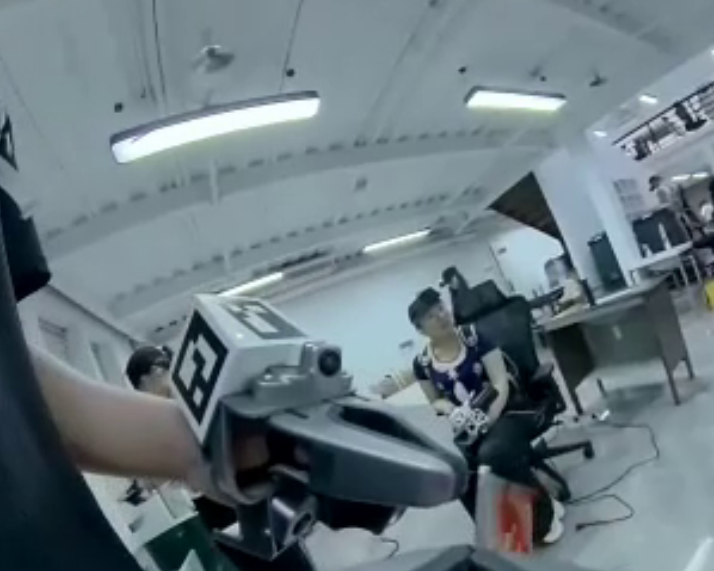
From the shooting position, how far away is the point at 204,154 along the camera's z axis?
9.317ft

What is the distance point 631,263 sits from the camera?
3.594 m

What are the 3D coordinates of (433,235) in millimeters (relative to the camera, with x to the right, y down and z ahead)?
(1025, -718, 5065)

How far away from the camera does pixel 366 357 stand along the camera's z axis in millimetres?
4572

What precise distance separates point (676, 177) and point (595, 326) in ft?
10.253

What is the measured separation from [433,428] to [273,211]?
4.153 metres

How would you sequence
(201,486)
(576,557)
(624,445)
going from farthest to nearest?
1. (624,445)
2. (576,557)
3. (201,486)

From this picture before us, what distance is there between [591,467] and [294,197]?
3.669 m

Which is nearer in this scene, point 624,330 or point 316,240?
point 624,330

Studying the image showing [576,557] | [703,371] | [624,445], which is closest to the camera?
[576,557]

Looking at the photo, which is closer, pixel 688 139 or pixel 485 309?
pixel 485 309

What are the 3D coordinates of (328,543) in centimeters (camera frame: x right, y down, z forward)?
(-32.1, 179.2, 224.0)

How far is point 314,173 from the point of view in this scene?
3365 mm

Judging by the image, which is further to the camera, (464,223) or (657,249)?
(464,223)

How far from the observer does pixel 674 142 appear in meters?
3.340

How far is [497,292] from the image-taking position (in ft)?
6.330

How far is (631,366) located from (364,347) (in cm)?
323.3

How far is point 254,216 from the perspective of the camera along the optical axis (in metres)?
4.041

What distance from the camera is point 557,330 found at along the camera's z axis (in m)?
2.339

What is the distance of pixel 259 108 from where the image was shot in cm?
215.9

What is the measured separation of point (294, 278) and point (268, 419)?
470.3cm

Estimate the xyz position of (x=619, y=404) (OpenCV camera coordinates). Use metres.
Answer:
(1.761, 0.763, 1.913)

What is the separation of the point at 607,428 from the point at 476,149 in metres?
3.291
